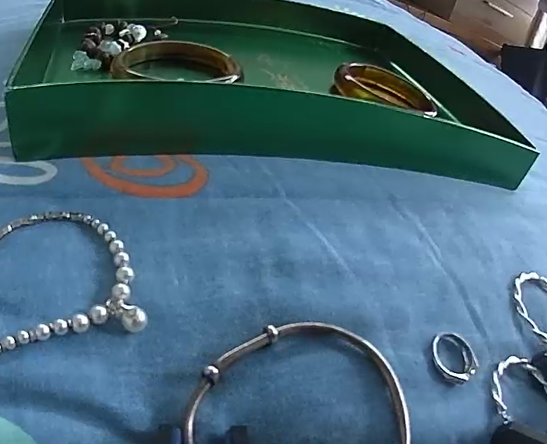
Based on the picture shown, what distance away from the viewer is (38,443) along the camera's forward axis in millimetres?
87

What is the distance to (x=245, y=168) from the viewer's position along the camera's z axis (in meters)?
0.19

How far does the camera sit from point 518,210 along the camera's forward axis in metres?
0.24

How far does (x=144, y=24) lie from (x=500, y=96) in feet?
1.43

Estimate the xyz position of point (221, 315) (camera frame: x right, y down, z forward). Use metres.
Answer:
(-0.016, 0.029, 0.131)

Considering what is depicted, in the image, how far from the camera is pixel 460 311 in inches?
6.32

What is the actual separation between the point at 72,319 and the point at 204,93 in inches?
4.02

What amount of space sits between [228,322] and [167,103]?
0.09 metres

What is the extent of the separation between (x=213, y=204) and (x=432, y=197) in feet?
0.38

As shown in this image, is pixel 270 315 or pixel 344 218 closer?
pixel 270 315

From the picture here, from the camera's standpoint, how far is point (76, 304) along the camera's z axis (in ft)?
0.39

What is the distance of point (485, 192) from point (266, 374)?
19.2 centimetres

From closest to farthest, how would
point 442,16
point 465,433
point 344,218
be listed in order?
point 465,433 < point 344,218 < point 442,16

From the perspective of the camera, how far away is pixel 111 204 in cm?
15.2

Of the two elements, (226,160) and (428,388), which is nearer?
(428,388)

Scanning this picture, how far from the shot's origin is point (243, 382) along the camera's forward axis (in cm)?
11.7

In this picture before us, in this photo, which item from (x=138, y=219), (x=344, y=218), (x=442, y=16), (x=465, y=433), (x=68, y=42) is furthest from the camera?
(x=442, y=16)

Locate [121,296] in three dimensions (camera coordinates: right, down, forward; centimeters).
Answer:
(-4.6, 2.2, 12.4)

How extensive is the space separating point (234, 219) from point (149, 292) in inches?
1.81

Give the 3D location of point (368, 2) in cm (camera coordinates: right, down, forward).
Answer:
(20.4, -45.8, 79.3)

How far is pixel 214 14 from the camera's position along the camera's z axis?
1.132ft

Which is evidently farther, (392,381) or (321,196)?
(321,196)

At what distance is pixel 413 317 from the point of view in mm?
151
